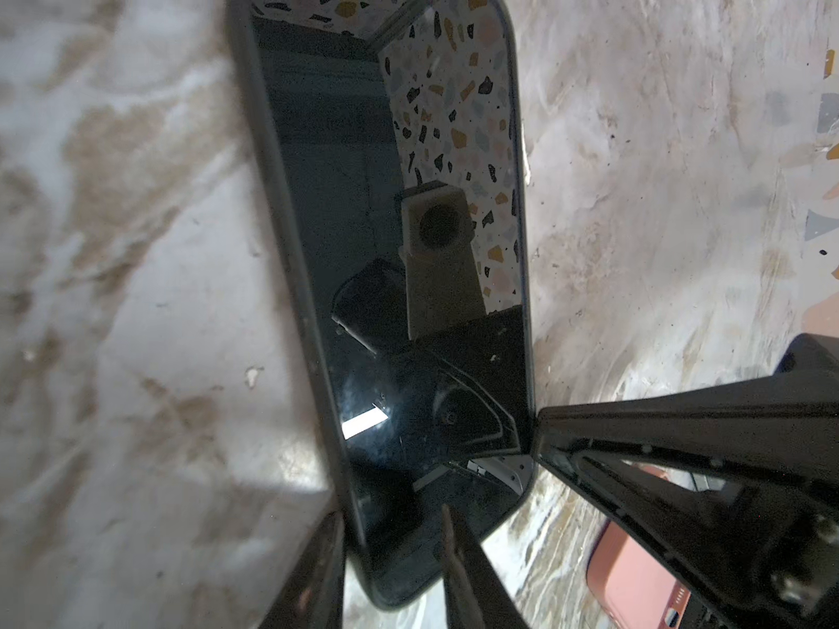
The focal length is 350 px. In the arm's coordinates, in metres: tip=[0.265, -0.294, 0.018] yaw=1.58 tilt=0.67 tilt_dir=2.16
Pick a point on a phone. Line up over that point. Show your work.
Phone: pixel (411, 378)
Spot straight below the gripper: (370, 517)
Error right in the image: about 0.013 m
Error up in the image: about 0.036 m
Image right, in the arm's axes = (cos(yaw), sin(yaw)) = (cos(1.58), sin(1.58)) = (-0.009, 1.000)
Image up, in the arm's axes = (-sin(yaw), cos(yaw)) = (-1.000, -0.009)
Move = error right * image right + error up * image up = 0.013 * (-0.009, 1.000) + 0.036 * (-1.000, -0.009) = (-0.036, 0.013) m
Goal = tip + move = (0.265, -0.294) + (-0.036, 0.013) = (0.229, -0.281) m
Distance to move = sqrt((-0.036)^2 + 0.013^2) = 0.038 m
Lined up to begin with (within 0.02 m)? 0.038 >= 0.02, so no
